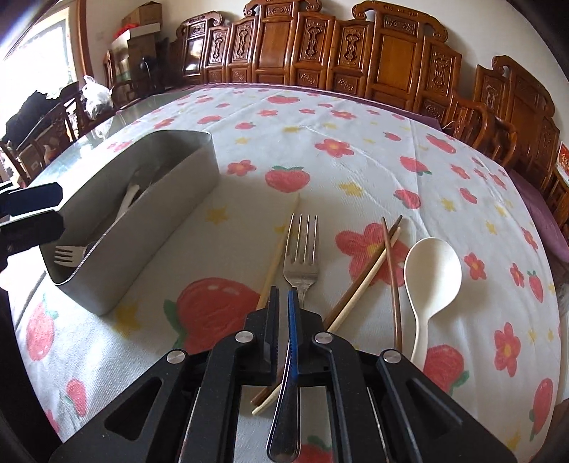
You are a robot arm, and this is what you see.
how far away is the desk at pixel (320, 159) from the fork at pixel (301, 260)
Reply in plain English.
The actual distance between the fork at pixel (301, 260) and the desk at pixel (320, 159) is close to 156 mm.
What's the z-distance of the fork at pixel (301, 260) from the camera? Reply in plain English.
Along the camera's viewing axis, the fork at pixel (301, 260) is 170 mm out.
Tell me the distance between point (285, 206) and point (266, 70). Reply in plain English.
The vector from point (285, 206) to point (266, 70) has a length of 1308 mm.
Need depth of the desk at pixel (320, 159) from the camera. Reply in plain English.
The estimated depth of the desk at pixel (320, 159) from the camera is 265 mm.
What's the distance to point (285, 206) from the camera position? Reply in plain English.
The distance from the camera to point (285, 206) is 210 mm.
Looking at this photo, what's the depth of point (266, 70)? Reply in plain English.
In this image, the depth of point (266, 70) is roughly 1041 mm.
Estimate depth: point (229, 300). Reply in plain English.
The scene depth at point (229, 300) is 149 mm.
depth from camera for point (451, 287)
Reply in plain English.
The distance from the camera to point (451, 287) is 134 mm.
